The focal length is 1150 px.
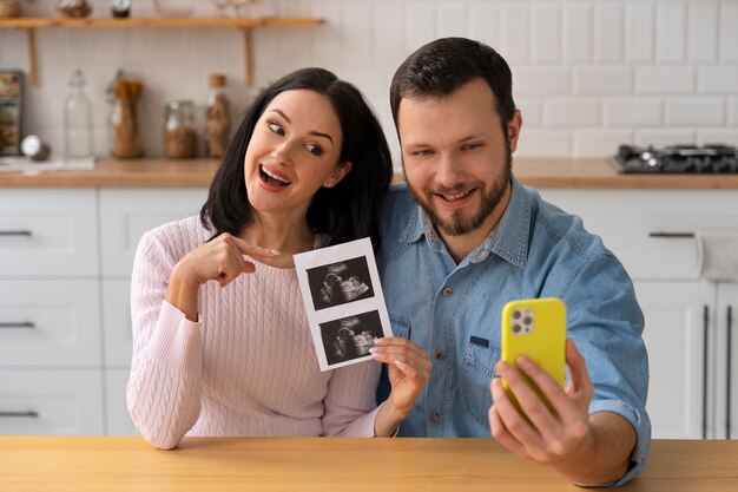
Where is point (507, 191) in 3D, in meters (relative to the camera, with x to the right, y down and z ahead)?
(0.26, -0.10, 2.12)

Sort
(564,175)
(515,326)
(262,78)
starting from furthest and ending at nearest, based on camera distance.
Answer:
(262,78)
(564,175)
(515,326)

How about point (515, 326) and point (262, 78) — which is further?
point (262, 78)

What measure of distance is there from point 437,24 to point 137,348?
2568 millimetres

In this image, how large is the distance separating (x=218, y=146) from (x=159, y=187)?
1.87 feet

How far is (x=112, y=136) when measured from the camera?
4484mm

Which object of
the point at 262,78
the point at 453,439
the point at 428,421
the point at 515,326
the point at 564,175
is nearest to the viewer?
the point at 515,326

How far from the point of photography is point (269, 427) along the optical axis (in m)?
2.22

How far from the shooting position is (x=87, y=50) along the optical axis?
4.45 metres

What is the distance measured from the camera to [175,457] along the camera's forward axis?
178cm

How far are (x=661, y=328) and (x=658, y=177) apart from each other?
0.50m

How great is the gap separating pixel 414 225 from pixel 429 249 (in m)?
0.07

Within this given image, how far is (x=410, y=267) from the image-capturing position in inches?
86.4

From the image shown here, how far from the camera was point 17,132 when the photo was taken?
440 centimetres

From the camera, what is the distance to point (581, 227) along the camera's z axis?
6.92 feet

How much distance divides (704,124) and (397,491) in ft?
10.0

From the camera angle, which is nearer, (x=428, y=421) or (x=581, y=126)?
(x=428, y=421)

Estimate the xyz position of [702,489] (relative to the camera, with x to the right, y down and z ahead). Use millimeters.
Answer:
(477, 348, 1644)

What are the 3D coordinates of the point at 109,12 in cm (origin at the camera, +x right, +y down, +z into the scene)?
(-99, -89, 439)

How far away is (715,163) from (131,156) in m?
2.13

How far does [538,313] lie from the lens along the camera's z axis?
4.80ft

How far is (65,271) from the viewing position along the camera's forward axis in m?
3.87

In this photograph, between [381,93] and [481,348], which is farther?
[381,93]
